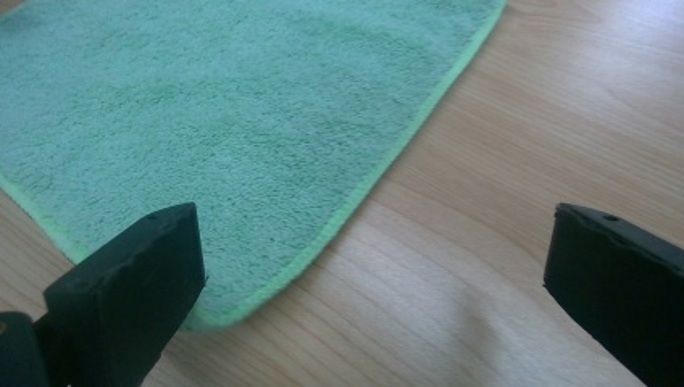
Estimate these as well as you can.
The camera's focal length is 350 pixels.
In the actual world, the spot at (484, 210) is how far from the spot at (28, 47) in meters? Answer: 0.262 metres
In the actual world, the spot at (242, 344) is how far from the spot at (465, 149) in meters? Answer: 0.121 metres
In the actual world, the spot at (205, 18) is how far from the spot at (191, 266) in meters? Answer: 0.179 metres
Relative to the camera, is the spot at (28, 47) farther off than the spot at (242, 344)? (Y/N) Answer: Y
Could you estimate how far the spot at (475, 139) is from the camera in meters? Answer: 0.159 metres
